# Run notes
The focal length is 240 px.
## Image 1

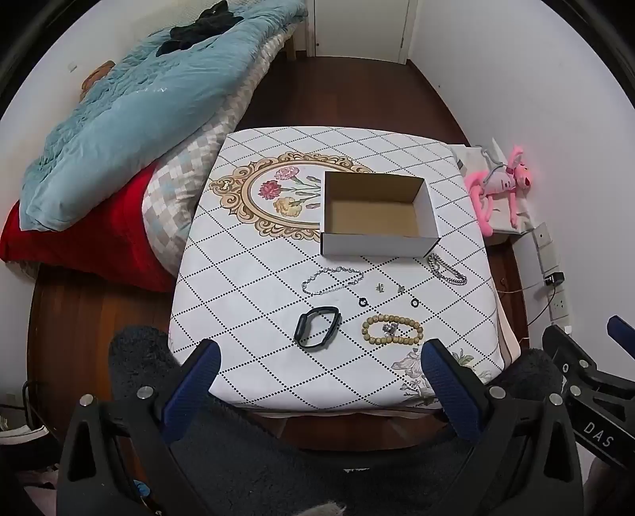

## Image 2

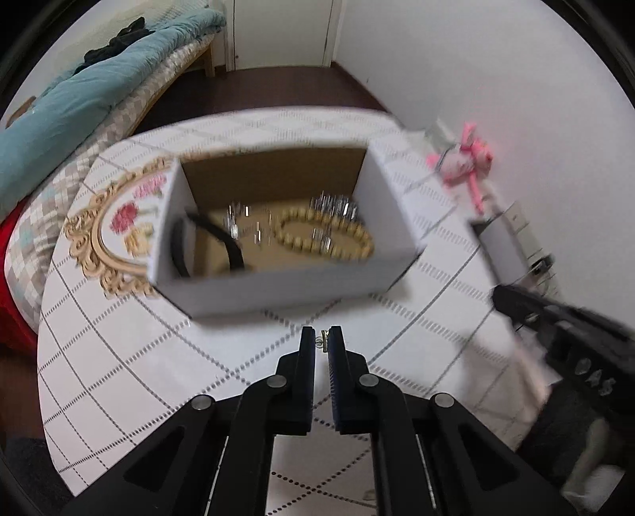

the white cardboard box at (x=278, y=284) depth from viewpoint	0.152 metres.
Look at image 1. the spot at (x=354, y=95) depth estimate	1.306 metres.
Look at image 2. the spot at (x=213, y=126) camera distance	0.311 metres.
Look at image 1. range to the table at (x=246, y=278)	0.380 metres.
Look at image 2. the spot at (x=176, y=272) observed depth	0.151 metres.
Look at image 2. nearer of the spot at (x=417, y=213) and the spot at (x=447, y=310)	The spot at (x=447, y=310).
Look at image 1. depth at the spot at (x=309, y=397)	0.313 metres.
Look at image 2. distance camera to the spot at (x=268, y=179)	0.218 metres.
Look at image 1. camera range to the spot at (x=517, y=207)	0.705 metres.
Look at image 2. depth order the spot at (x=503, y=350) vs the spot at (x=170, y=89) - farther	The spot at (x=170, y=89).
